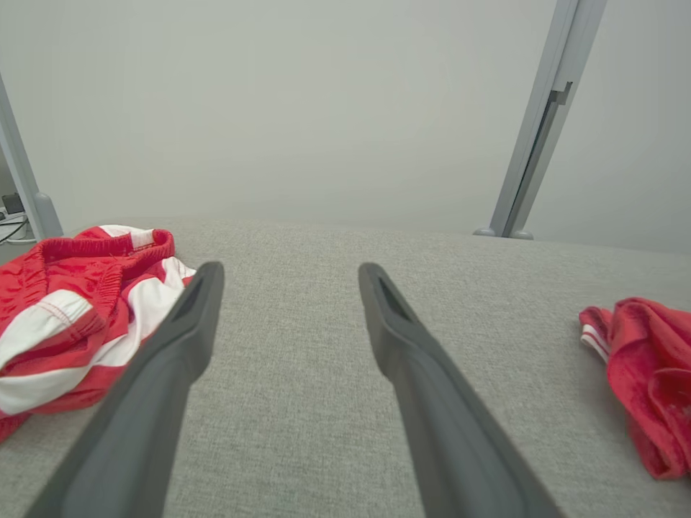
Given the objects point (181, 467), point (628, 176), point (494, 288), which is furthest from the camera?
point (628, 176)

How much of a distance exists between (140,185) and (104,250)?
0.49 metres

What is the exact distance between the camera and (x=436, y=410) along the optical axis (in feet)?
0.21

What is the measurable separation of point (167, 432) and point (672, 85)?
80.0 cm

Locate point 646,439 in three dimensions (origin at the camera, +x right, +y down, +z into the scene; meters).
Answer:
(0.154, 0.093, 0.194)

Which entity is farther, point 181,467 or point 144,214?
point 144,214

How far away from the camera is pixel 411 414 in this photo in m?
0.07

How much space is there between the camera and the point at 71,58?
0.56 meters

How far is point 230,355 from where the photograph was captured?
224 mm

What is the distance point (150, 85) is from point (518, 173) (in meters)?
0.68

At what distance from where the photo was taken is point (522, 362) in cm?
24.0

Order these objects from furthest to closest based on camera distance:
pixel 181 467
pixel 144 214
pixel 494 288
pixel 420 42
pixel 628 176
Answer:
pixel 144 214
pixel 628 176
pixel 420 42
pixel 494 288
pixel 181 467

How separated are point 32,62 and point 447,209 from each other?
2.746 ft

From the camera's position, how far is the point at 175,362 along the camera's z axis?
7.2 centimetres

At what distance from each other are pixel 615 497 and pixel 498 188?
56.9 cm

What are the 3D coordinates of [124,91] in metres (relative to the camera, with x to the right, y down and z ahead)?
(-0.407, -0.313, 0.593)

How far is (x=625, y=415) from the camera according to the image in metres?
0.21

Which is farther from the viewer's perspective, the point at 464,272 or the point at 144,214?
the point at 144,214

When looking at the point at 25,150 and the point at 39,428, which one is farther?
the point at 25,150

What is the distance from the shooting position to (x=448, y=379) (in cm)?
7.1

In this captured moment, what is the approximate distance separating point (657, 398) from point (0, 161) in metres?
2.33

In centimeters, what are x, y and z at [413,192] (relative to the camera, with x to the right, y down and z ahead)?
(12.7, -12.4, 67.7)

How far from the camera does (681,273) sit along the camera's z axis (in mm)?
369
